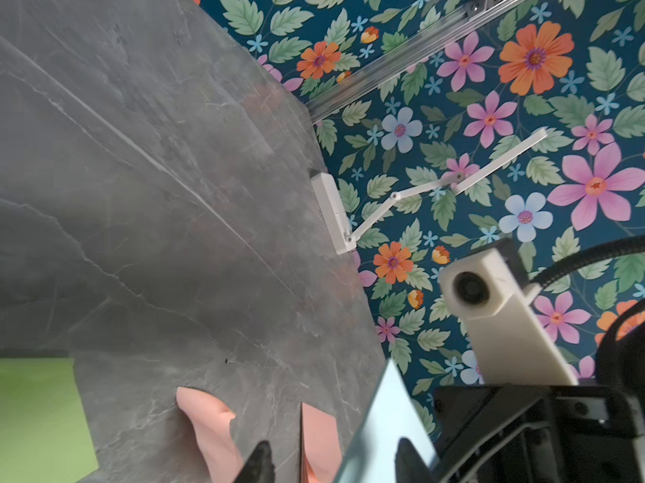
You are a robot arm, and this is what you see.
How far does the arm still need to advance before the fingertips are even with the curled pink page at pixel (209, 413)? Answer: 9.8 cm
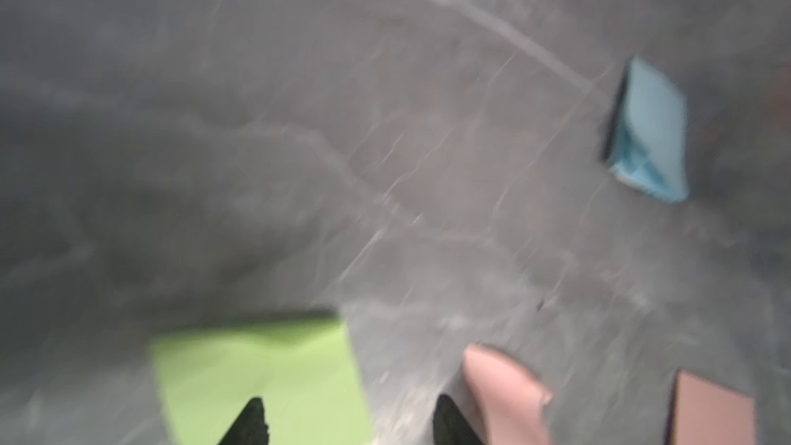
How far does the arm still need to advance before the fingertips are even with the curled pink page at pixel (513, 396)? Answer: 5.6 cm
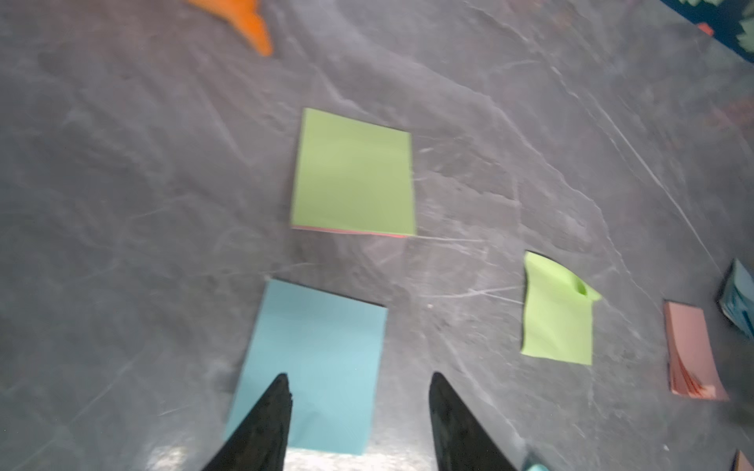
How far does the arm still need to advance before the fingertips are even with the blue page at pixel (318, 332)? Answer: 5.3 cm
